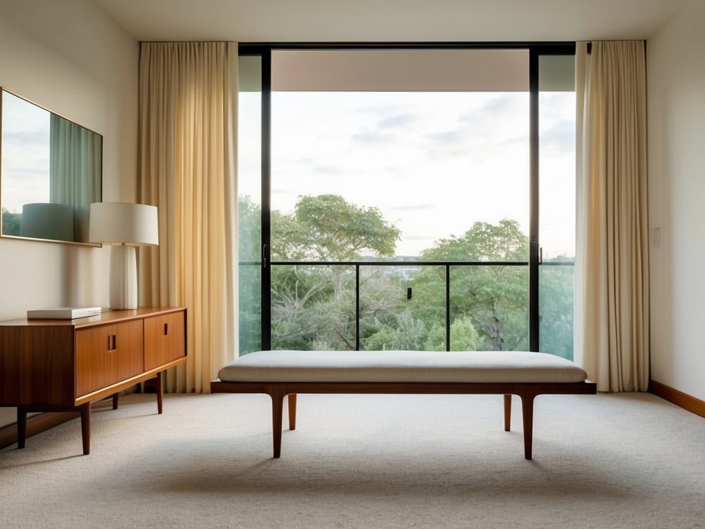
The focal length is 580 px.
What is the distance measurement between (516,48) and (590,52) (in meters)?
0.54

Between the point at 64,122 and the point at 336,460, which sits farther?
the point at 64,122

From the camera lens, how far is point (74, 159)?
352cm

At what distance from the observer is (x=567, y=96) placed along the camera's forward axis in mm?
4302

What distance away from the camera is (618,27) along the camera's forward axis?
3957 millimetres

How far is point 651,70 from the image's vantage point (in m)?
4.08

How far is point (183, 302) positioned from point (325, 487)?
2375 mm

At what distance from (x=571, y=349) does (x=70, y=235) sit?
11.3 feet

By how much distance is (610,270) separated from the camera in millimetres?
4087

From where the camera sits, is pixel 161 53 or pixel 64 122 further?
pixel 161 53

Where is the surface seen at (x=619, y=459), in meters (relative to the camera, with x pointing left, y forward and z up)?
(-1.20, 2.54, -0.88)

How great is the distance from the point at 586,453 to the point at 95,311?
98.9 inches

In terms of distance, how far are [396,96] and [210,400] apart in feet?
15.8

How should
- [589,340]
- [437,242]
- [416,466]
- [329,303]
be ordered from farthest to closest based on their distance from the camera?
[437,242] → [329,303] → [589,340] → [416,466]

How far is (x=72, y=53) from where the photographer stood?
355 cm

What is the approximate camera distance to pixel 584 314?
4123mm

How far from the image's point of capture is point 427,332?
6.41 metres

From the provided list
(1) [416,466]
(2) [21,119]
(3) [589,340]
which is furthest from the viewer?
(3) [589,340]

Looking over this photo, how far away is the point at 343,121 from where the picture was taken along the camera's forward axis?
7.42 meters

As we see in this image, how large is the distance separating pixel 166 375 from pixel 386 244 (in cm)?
378

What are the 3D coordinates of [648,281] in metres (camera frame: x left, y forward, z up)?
(-2.15, 4.10, -0.13)

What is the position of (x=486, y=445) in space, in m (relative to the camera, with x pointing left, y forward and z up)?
(-0.65, 2.80, -0.88)
